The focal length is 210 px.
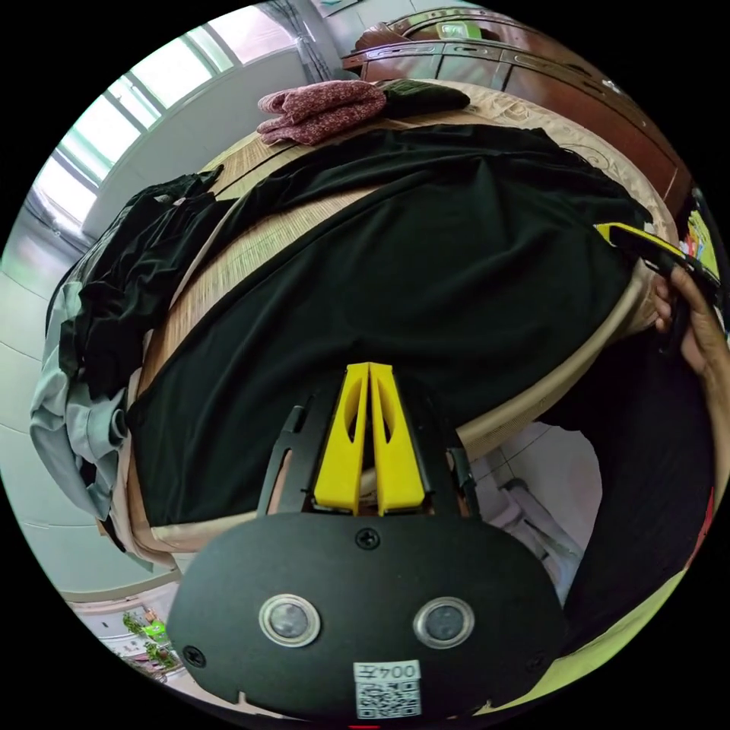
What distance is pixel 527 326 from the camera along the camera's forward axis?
0.135 metres

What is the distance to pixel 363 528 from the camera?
48 mm

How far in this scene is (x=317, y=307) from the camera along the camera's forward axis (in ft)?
0.603

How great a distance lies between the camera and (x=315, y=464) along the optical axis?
7.0 centimetres

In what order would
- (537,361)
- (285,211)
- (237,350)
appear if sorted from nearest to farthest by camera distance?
(537,361), (237,350), (285,211)

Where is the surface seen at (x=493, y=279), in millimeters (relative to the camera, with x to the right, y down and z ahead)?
(104, -77, 152)

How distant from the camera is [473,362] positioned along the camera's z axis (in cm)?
13.9

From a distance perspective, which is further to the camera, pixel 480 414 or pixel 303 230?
pixel 303 230

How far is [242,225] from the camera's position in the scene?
26.6cm

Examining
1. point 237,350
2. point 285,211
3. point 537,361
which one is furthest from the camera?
point 285,211

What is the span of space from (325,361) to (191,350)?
0.200 m

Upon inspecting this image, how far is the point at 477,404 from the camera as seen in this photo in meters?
0.132

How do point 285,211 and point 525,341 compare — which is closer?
point 525,341

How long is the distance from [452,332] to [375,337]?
0.057 meters

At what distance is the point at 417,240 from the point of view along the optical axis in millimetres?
180

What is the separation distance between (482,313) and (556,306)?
0.233 feet

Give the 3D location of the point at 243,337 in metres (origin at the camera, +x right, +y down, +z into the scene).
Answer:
(-0.126, -0.035, 0.193)

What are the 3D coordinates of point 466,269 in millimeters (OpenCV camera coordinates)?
(84, -87, 160)

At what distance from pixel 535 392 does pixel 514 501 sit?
1.796ft

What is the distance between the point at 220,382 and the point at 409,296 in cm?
19.2

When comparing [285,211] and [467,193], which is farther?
[285,211]

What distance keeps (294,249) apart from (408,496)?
0.829 ft

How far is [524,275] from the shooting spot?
147 millimetres
